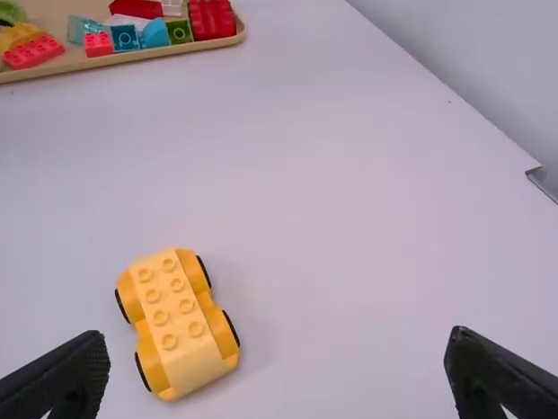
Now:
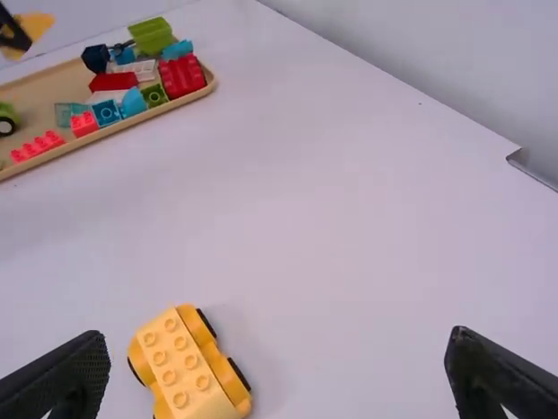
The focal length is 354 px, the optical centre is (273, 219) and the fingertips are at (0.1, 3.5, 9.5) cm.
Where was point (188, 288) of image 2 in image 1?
[187, 234]
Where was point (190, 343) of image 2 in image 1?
[187, 288]
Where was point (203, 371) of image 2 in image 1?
[197, 318]
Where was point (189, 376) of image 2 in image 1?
[182, 320]
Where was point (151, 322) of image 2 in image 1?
[147, 258]
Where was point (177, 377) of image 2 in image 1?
[169, 318]
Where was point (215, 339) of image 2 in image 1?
[210, 289]
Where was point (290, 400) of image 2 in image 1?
[277, 363]
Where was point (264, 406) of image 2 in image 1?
[250, 364]
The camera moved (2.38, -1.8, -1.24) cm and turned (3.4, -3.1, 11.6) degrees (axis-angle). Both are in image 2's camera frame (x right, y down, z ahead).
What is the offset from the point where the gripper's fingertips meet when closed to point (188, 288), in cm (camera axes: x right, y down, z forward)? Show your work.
In image 1: (187, 234)
Lens distortion: small
Corrected for the turn = (187, 234) rotated by (-3.4, 3.1, -11.6) degrees = (213, 270)
Disparity in x = 213 - 188 = 25 px
Pixels from centre = 213 - 273 = -60 px
Depth = (focal length * move right - pixels from centre * move ahead) / disparity = (354 * 2.38 - (-60) * (-1.24)) / 25 = (842.52 - 74.4) / 25 = 768.12 / 25 = 30.7 cm
Right of the camera = (x - centre x) * depth / focal length = (188 - 273) * 30.7 / 354 = -7.4 cm
Down from the camera = (y - centre y) * depth / focal length = (288 - 219) * 30.7 / 354 = 6.0 cm
From the fingertips = (right, down, depth) - fingertips = (-7.4, 6.0, 30.7) - (0.1, 3.5, 9.5) = (-7.5, 2.5, 21.2) cm
Would closing now pinch that exact spot? no
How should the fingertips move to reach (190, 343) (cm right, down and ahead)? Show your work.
In image 1: (187, 288)
Lens distortion: small
Corrected for the turn = (187, 288) rotated by (-3.4, 3.1, -11.6) degrees = (224, 323)
Disparity in x = 224 - 190 = 34 px
Pixels from centre = 224 - 273 = -49 px
Depth = (focal length * move right - pixels from centre * move ahead) / disparity = (354 * 2.38 - (-49) * (-1.24)) / 34 = (842.52 - 60.76) / 34 = 781.76 / 34 = 23.0 cm
Right of the camera = (x - centre x) * depth / focal length = (190 - 273) * 23.0 / 354 = -5.4 cm
Down from the camera = (y - centre y) * depth / focal length = (343 - 219) * 23.0 / 354 = 8.1 cm
From the fingertips = (right, down, depth) - fingertips = (-5.4, 8.1, 23.0) - (0.1, 3.5, 9.5) = (-5.5, 4.6, 13.5) cm
Would closing now pinch that exact spot? no
